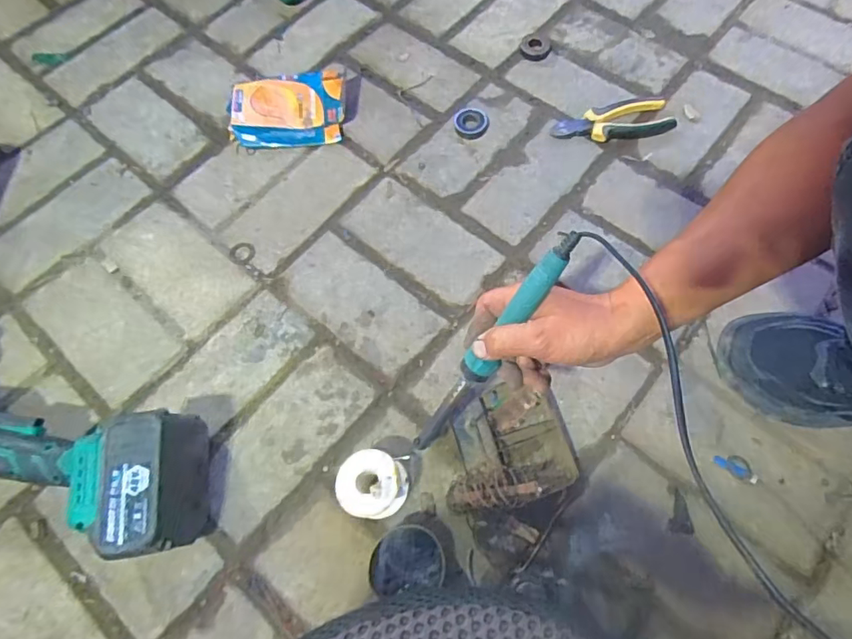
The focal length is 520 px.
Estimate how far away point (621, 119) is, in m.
0.660
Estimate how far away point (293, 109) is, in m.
0.666
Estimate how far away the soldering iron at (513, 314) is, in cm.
41.1
